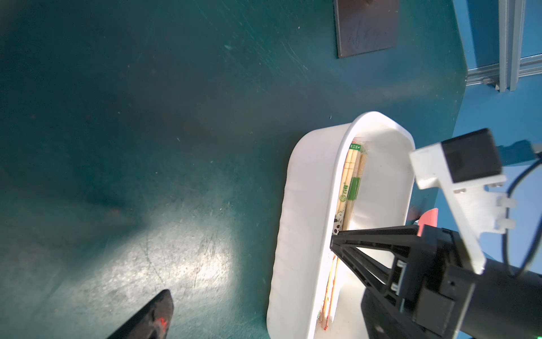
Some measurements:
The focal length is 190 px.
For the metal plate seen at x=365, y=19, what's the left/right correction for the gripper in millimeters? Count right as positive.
110
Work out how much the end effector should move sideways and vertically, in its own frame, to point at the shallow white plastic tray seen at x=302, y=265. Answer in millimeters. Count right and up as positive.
[27, -37]
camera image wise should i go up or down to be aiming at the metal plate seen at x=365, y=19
up
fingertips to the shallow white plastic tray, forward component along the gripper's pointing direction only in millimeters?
41
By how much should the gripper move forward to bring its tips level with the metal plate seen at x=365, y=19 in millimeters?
203
